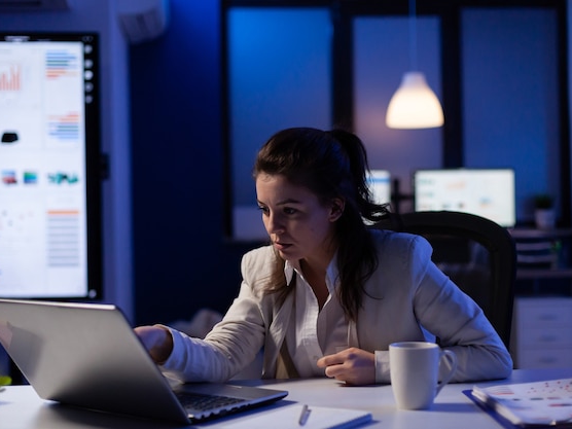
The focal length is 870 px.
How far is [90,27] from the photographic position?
317 cm

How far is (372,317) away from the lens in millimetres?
1753

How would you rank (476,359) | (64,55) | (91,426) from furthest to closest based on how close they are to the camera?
(64,55), (476,359), (91,426)

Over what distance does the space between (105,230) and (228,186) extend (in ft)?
7.36

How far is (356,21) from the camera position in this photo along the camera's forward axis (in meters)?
5.75

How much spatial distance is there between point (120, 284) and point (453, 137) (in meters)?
2.49

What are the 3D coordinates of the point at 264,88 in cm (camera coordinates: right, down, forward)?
(-14, -82, 572)

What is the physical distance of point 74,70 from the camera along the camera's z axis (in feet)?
9.54

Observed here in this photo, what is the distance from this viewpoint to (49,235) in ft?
9.63

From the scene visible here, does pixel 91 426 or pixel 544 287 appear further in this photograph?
pixel 544 287

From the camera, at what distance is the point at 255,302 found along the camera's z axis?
1.83 m

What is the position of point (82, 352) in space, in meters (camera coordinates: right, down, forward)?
(-0.30, 0.20, 1.27)

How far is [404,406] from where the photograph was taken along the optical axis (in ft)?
4.37

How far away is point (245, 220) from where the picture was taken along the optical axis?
5623 millimetres

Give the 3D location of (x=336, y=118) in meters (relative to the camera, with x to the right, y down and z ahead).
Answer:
(0.33, -0.62, 5.68)

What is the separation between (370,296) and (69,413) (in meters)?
0.65

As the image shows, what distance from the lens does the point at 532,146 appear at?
5830mm

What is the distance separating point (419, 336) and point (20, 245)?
5.45 ft

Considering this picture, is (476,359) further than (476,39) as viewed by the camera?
No

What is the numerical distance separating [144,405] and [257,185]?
579 mm

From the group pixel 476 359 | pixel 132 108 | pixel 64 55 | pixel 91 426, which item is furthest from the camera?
pixel 132 108

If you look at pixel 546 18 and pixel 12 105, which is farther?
pixel 546 18

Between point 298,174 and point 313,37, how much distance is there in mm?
4163
